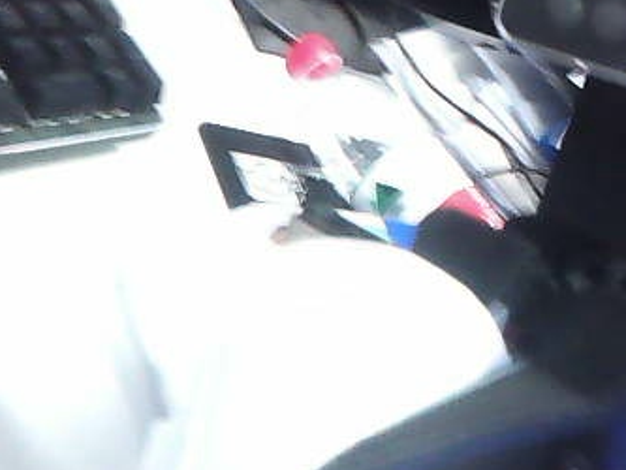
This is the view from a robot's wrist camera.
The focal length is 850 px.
How far is the surface at x=153, y=130 from me, looking through this camera? I need it in centimetres. Answer: 39.7
Which one is deeper in the image, the surface at x=516, y=102 or the surface at x=207, y=203? Answer: surface at x=516, y=102
Looking at this photo, what's the depth of the surface at x=228, y=115? I need it in centimetres. Answer: 49.3
Would you say the surface at x=470, y=34 or the surface at x=85, y=271 is farther from the camera? Answer: surface at x=470, y=34
